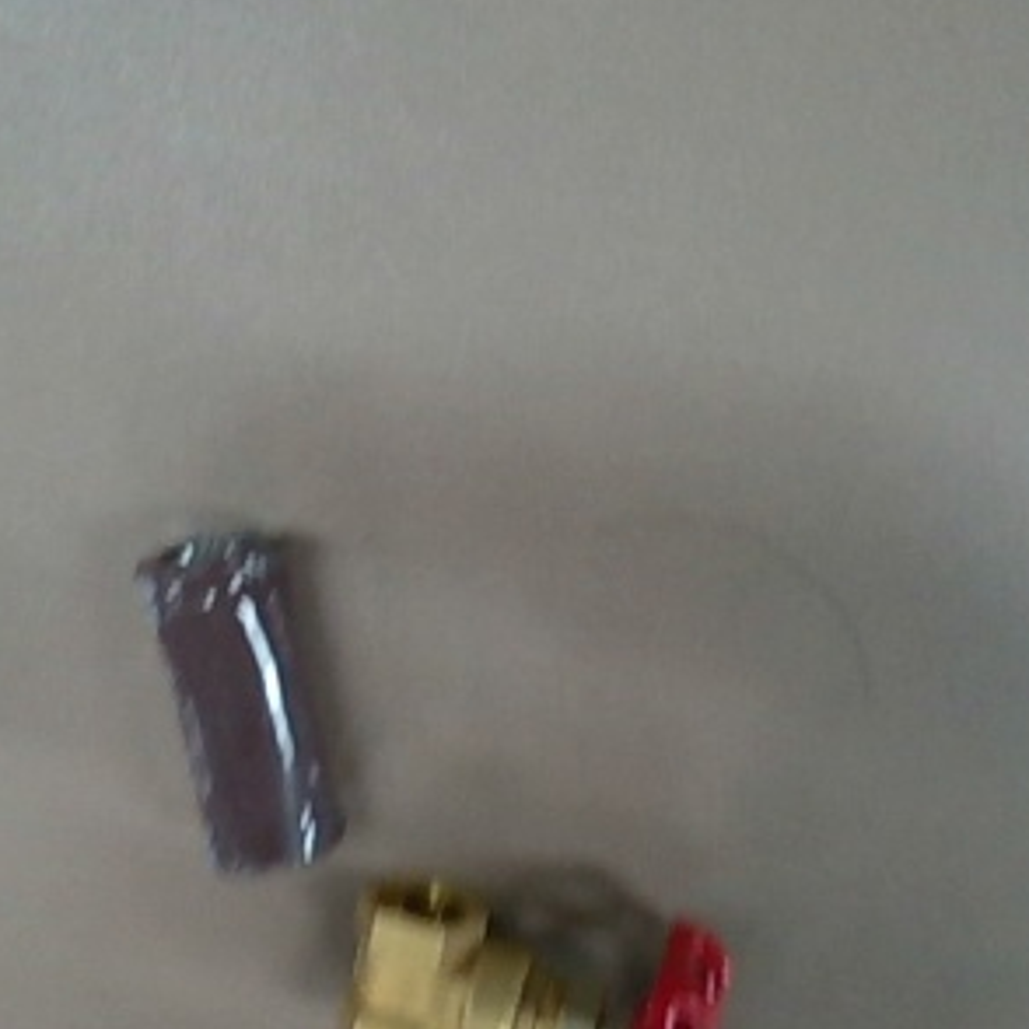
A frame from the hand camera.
Q1. I'm curious, is the electrolytic capacitor narrower than 1.1 cm?
A1. No

Q2. Considering only horizontal position, should the electrolytic capacitor be moved right or left to be centred in the frame?
A2. right

